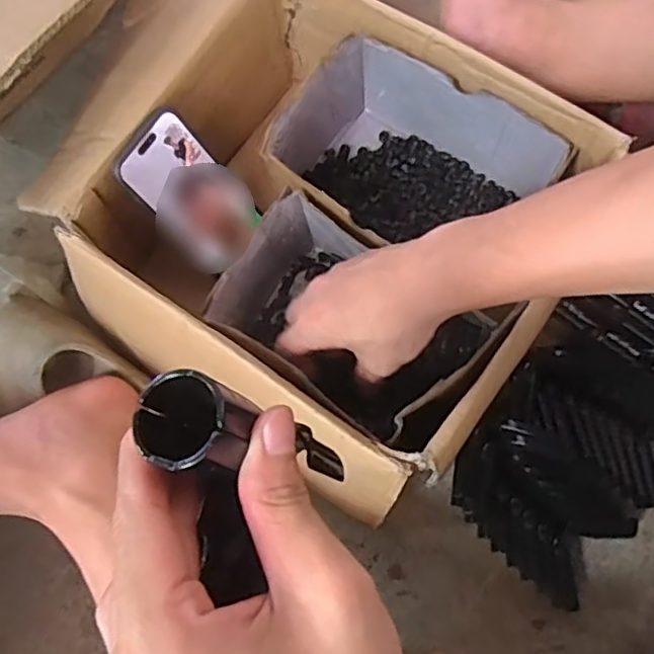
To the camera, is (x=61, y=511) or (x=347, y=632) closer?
(x=347, y=632)

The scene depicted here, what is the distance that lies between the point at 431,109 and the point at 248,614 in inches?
18.88

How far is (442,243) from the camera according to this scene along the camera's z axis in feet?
1.248

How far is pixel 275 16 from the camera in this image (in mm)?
561

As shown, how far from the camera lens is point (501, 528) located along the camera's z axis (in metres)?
0.482

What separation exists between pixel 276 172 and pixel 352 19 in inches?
5.97

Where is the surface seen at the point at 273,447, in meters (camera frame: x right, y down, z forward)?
(-0.017, 0.039, 0.205)

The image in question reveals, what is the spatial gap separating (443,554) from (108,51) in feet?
1.970

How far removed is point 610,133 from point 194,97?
0.324m

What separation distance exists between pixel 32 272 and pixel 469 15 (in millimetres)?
433

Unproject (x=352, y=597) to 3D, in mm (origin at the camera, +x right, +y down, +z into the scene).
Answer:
(7, 79, 186)

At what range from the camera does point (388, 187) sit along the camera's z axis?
0.593 metres

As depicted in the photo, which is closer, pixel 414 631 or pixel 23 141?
pixel 414 631

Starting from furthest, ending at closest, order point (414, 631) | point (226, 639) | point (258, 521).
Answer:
point (414, 631) > point (258, 521) > point (226, 639)

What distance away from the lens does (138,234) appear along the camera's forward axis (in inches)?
22.01

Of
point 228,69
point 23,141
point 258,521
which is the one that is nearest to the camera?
point 258,521

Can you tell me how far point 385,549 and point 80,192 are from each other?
35.9 centimetres

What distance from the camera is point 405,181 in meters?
0.591

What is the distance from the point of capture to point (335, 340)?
418 mm

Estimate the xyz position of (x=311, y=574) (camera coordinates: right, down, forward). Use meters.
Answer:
(-0.005, 0.073, 0.189)

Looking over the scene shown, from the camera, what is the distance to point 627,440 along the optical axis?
49.5 cm

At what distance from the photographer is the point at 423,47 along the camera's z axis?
513mm
